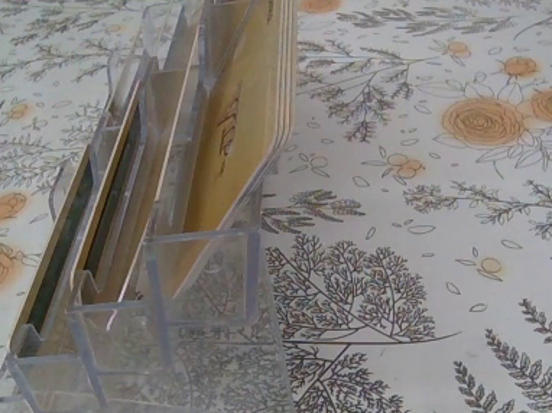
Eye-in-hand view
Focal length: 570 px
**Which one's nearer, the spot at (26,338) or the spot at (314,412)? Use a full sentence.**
Of the spot at (26,338) and the spot at (314,412), the one in front from the camera's view is the spot at (26,338).

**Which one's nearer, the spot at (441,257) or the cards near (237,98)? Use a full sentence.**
Of the spot at (441,257) and the cards near (237,98), the one in front from the camera's view is the cards near (237,98).

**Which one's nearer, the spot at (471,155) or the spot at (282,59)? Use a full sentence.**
Of the spot at (471,155) and the spot at (282,59), the one in front from the camera's view is the spot at (282,59).

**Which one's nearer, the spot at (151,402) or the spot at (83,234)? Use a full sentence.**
Of the spot at (151,402) and the spot at (83,234), the one in front from the camera's view is the spot at (83,234).

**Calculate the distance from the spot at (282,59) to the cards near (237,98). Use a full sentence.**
In the real scene, the spot at (282,59) and the cards near (237,98) are separated by 0.9 in, point to point.

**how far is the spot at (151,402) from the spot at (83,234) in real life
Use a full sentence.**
The 3D distance between the spot at (83,234) and the spot at (151,402) comes to 2.2 in.

